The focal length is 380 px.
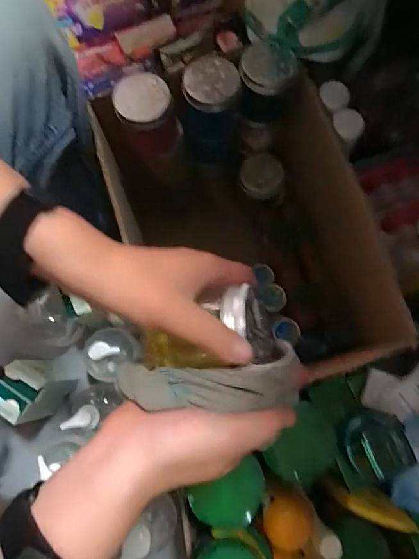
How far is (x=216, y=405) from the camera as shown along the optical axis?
23.3cm

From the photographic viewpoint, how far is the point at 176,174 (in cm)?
57.6

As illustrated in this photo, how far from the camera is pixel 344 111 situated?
462 millimetres

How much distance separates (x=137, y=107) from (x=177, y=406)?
36.1 cm

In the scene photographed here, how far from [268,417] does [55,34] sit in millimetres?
316

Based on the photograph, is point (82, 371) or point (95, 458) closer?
point (95, 458)

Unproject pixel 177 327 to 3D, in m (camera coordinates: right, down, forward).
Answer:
(-0.019, 0.029, 0.230)

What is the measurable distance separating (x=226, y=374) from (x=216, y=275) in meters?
0.069

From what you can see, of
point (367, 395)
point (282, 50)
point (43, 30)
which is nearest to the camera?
point (43, 30)

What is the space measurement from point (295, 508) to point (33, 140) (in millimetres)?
428

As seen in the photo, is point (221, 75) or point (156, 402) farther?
point (221, 75)

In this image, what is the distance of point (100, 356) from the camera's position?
524 mm

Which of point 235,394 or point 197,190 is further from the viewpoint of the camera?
point 197,190

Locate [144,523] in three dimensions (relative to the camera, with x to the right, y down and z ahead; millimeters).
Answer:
(-86, 321, 504)

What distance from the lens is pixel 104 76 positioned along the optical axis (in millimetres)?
568

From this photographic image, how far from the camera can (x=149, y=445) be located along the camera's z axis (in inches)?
8.63

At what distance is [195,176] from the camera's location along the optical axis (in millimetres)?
581

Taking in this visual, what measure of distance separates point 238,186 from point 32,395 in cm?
42.4

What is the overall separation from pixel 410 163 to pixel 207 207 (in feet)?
0.960

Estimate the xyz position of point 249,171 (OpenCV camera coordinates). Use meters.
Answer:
(0.060, -0.161, 0.572)

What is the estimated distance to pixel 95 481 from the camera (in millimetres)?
211

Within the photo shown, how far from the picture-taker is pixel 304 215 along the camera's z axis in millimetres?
592

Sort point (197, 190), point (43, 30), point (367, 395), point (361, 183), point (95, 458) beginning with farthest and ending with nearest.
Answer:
point (197, 190) → point (361, 183) → point (367, 395) → point (43, 30) → point (95, 458)
